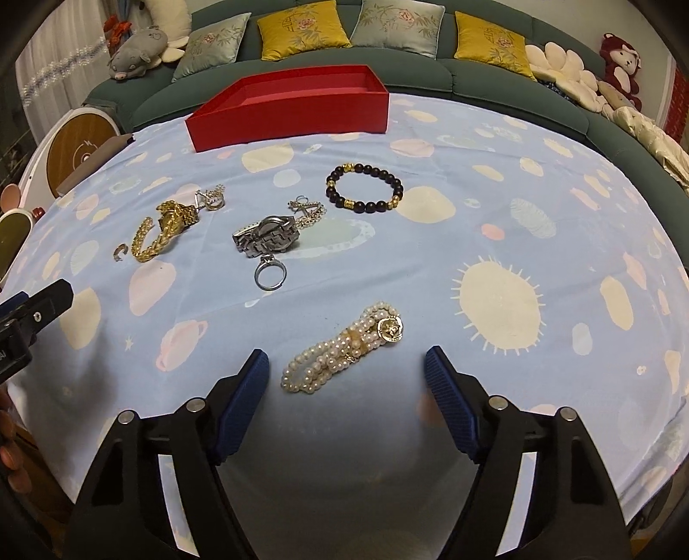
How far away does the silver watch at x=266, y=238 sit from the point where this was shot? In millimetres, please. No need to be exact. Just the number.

157

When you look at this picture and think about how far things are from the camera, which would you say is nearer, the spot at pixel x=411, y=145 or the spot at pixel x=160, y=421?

spot at pixel x=160, y=421

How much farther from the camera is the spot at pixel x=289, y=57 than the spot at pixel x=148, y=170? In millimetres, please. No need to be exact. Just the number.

560

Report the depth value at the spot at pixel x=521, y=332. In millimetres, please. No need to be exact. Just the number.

125

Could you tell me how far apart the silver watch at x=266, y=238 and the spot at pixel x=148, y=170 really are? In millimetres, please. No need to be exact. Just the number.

273

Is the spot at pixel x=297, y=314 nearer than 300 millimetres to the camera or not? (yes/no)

Yes.

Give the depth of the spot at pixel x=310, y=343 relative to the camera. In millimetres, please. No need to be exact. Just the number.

129

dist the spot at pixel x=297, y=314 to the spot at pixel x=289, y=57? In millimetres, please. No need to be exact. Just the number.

1211

